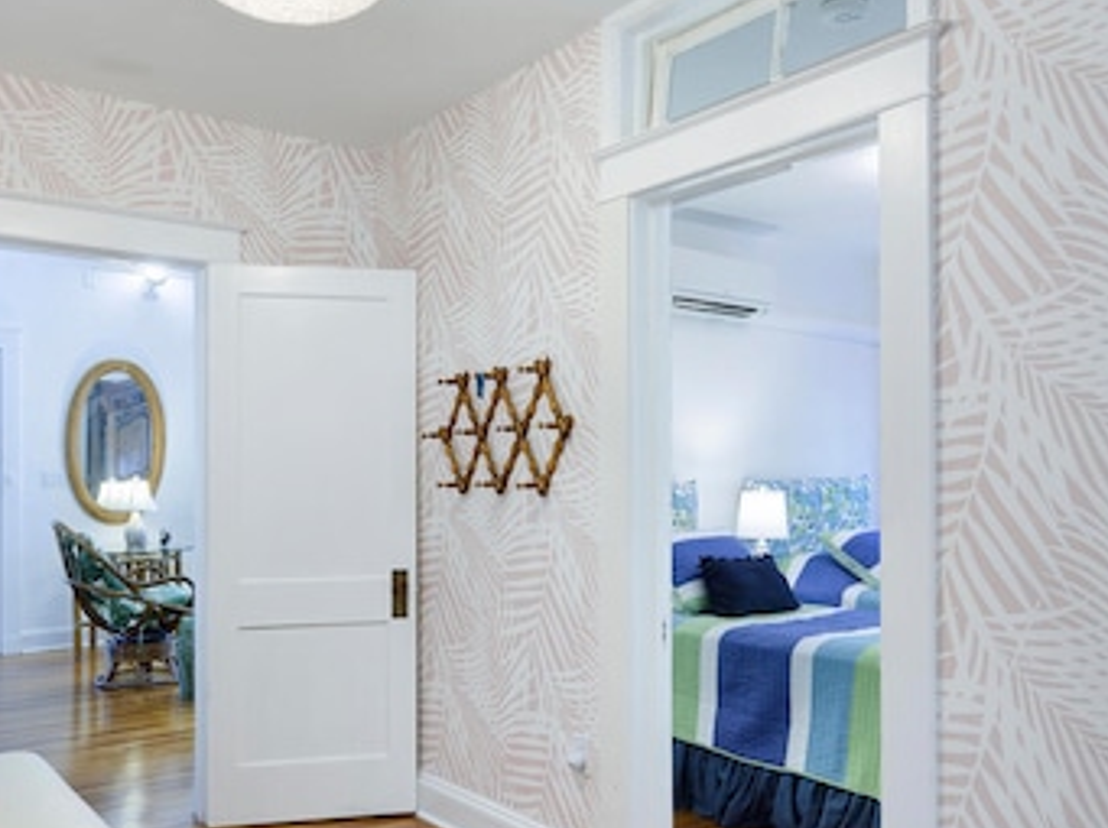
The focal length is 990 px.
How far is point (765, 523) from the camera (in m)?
5.695
